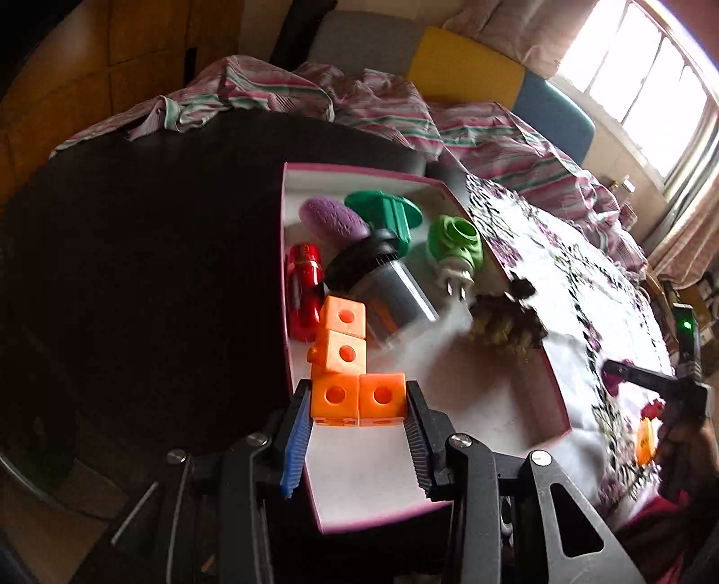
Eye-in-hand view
The depth of the light green plug located at 456,245 is 8.6 in.
From the lens, the pink-rimmed white box located at 555,391 is about 6.6 in away.
Looking through the camera, the red toy car located at 304,288 is about 6.8 in away.
Taking depth into account, the spot at pixel 213,307 and the black-capped jar located at 382,288 are 4.7 in apart.
From the viewpoint of this photo, the black-capped jar located at 382,288 is 6.6 in away.
Of the spot at pixel 486,157 and the spot at pixel 304,339, the more remote from the camera is the spot at pixel 486,157.
The z-distance from the camera to the spot at pixel 521,144 is 21.4 in.
